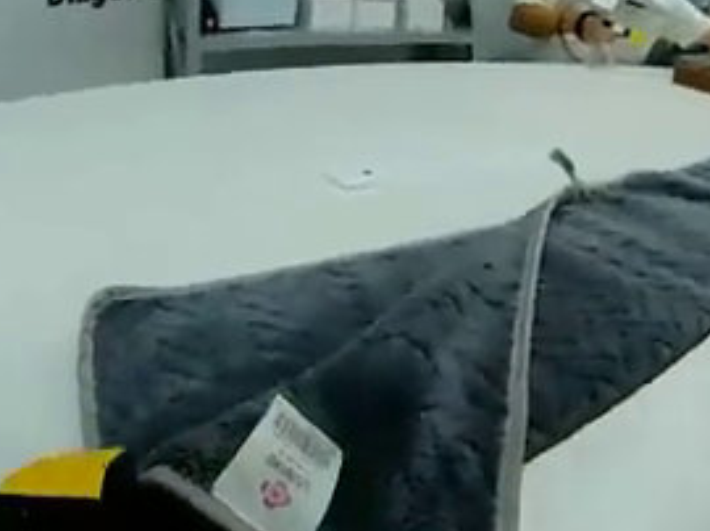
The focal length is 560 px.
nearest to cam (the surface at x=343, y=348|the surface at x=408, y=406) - the surface at x=408, y=406
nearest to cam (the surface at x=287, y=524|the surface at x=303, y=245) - the surface at x=287, y=524
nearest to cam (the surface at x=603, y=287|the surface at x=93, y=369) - the surface at x=93, y=369
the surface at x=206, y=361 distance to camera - 9.8 in
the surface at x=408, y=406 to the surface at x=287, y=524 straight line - 3.0 in
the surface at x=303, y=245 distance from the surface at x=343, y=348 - 5.6 in
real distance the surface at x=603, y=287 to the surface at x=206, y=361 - 8.8 in
